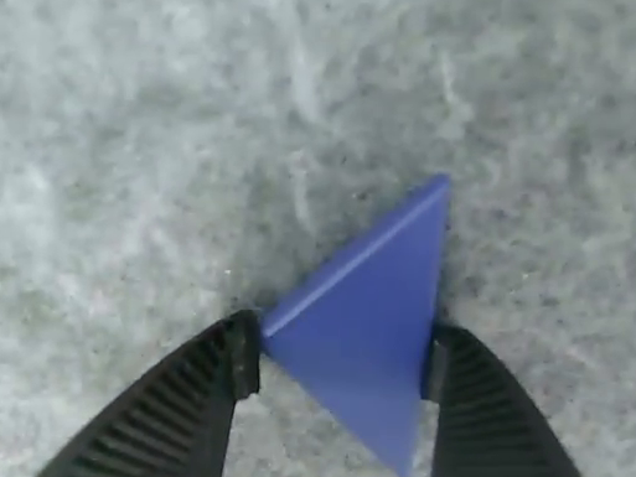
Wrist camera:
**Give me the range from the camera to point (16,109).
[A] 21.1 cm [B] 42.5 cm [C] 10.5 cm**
C

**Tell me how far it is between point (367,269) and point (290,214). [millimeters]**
19 mm

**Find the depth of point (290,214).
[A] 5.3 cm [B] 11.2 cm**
B

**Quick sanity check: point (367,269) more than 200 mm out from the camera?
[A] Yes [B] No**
B

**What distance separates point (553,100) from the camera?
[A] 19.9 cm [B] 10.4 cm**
B

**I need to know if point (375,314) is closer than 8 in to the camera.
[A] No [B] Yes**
B

